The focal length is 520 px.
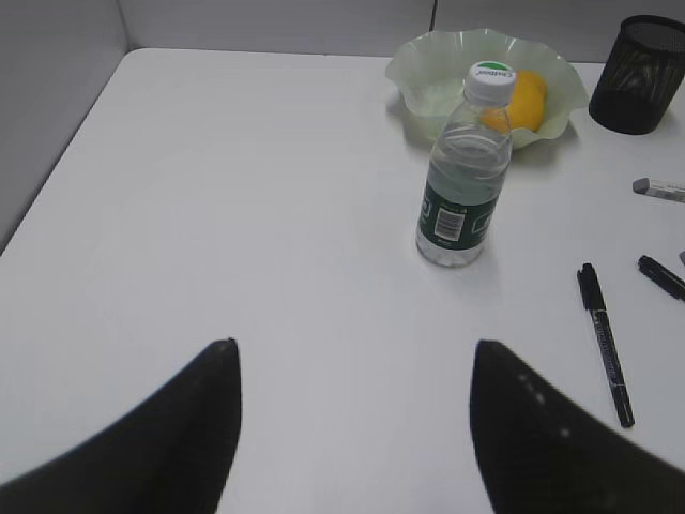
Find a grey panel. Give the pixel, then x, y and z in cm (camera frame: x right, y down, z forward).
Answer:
[42, 117], at (-28.6, -11.6, 50.6)

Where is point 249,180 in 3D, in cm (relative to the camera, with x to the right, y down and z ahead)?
(-9.2, -5.8, 52.5)

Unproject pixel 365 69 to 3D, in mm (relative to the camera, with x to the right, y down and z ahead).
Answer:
(29, -216, 672)

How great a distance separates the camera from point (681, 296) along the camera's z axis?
440 millimetres

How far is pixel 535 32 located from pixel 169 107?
18.22 inches

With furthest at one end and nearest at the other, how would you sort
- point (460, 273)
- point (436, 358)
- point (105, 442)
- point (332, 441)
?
point (460, 273)
point (436, 358)
point (332, 441)
point (105, 442)

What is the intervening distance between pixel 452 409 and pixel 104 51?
0.550 m

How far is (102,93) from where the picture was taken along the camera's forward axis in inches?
24.35

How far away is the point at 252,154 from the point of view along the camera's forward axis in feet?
1.812

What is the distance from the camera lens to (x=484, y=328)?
16.37 inches

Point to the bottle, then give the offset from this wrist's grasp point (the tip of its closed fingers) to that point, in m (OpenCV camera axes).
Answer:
(462,177), offset (0.086, -0.077, 0.266)

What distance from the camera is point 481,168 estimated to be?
1.245ft

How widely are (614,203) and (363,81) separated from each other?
319mm

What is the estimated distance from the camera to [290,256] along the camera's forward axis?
460 millimetres

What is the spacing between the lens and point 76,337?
15.76 inches

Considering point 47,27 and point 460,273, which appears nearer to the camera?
point 460,273

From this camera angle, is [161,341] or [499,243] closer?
[161,341]

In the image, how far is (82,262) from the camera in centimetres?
44.9
